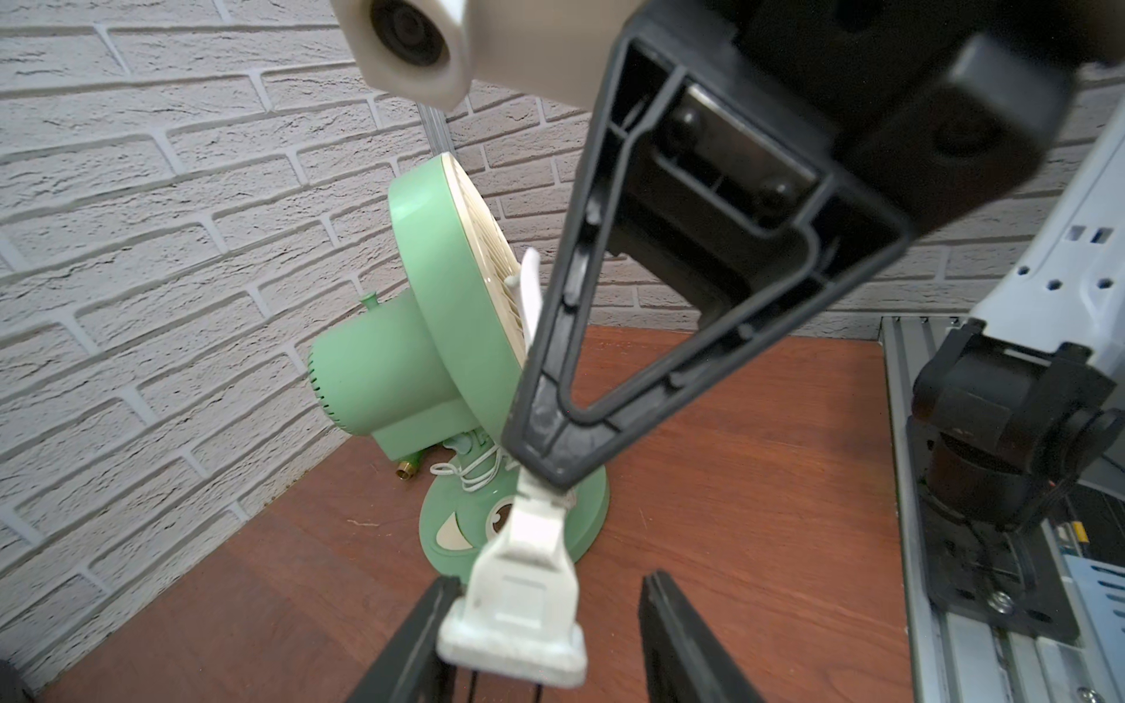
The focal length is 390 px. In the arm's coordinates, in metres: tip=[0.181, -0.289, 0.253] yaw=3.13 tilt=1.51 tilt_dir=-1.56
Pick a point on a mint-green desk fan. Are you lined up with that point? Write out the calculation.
Mint-green desk fan: at (412, 369)
Spot straight below the gripper: (555, 581)
Gap right in the picture ≈ -0.122 m
Gap up in the picture ≈ 0.199 m
Picture right, in the arm's axes = (cos(yaw), sin(yaw)) = (cos(3.13), sin(3.13)) = (-1.000, 0.012)
Picture up, in the arm's axes = (-sin(yaw), cos(yaw)) = (-0.012, -1.000)
Move = gap right · picture right + gap up · picture up = -0.122 · (-1.000, 0.012) + 0.199 · (-0.012, -1.000) = (0.120, -0.200) m
Goal = tip + move = (0.181, -0.289) + (0.120, -0.200) = (0.301, -0.489) m
Distance to move = √(0.120² + (-0.200)²) = 0.233 m
Lined up (within 0.02 m)? 0.233 ≥ 0.02, so no
